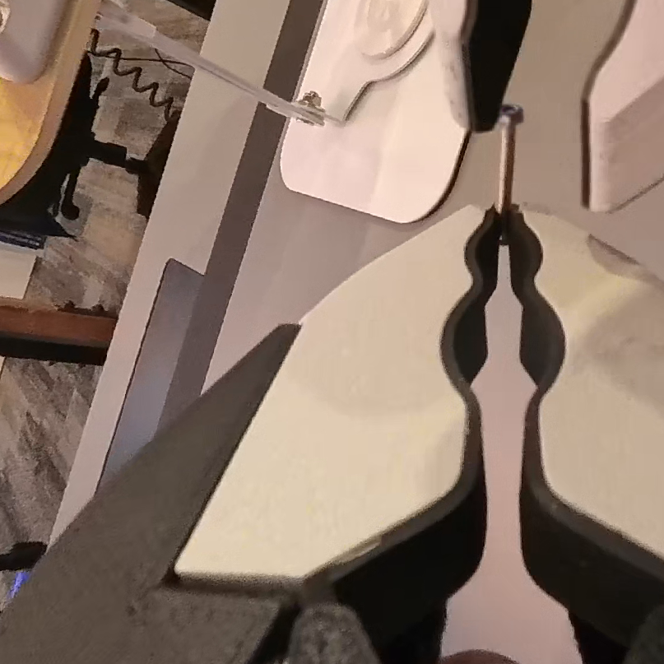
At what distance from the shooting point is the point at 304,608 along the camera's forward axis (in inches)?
2.61

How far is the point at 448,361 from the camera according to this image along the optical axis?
0.09m

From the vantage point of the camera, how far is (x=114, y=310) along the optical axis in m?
2.95

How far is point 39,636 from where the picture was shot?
0.07 meters

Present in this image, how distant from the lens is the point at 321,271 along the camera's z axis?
1.282 feet
